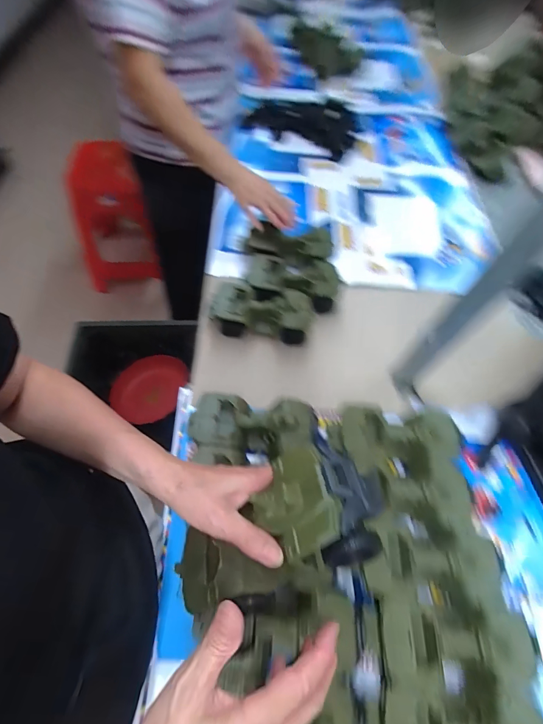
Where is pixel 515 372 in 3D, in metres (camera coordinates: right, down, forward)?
(0.393, 0.016, 0.593)

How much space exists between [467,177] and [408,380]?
656 mm

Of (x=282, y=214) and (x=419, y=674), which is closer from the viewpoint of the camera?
(x=419, y=674)

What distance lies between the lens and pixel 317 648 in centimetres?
24.6

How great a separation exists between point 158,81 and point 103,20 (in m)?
0.150

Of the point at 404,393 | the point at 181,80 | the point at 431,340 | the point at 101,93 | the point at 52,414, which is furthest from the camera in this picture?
the point at 101,93

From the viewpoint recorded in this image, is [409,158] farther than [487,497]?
Yes

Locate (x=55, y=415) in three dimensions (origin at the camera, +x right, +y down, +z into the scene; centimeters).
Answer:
(-21.0, 5.1, 34.1)

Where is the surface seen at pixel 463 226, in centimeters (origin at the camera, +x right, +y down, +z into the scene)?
(45.9, -32.7, 86.2)

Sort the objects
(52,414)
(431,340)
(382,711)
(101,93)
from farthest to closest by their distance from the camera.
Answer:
(101,93) > (431,340) > (382,711) > (52,414)

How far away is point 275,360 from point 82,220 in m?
1.269

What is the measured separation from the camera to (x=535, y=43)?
1.025 meters

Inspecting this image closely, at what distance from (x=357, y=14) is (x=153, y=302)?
1.398m

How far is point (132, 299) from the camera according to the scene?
153.5 centimetres

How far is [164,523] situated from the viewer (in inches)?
19.77

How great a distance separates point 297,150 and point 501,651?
1050 mm

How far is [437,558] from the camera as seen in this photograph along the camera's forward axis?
457 mm

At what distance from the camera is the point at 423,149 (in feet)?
3.159

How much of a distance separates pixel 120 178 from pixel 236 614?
1.311 meters

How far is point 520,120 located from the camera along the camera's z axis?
98.3 cm

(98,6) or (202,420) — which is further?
(98,6)

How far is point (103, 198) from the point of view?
123.0 cm

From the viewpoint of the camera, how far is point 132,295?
1.521 meters
